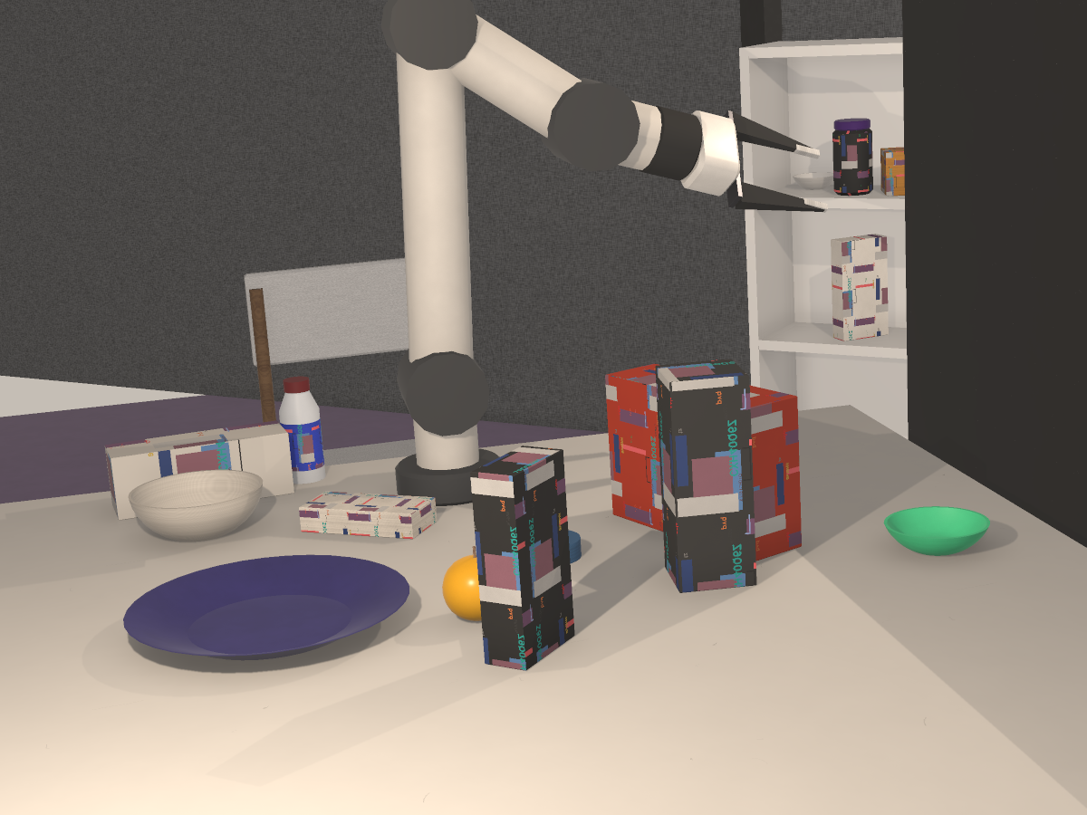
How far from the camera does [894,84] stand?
2999 mm

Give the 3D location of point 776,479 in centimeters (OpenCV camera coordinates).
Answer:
(22.2, 6.9, 168.5)

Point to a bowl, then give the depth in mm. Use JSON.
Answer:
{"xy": [937, 529], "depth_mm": 1721}

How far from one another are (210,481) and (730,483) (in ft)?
2.090

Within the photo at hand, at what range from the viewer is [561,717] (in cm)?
136.6

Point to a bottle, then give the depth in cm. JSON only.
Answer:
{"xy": [303, 430], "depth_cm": 203.1}

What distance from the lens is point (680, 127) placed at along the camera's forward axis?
1871mm

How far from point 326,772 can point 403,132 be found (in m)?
0.797

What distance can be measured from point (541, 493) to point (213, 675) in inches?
12.61

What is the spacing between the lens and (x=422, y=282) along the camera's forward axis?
1.891 meters

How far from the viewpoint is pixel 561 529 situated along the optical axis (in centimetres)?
149.5

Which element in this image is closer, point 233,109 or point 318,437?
point 318,437

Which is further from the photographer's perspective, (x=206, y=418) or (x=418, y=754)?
(x=206, y=418)

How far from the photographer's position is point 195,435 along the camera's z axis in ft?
6.590

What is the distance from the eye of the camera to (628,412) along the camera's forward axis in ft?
5.903

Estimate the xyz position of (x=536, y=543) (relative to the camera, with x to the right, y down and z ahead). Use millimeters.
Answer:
(-6, 113, 1461)

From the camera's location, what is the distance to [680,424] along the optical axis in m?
1.577

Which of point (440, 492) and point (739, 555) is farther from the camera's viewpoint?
point (440, 492)

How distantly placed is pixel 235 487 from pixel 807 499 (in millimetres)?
620
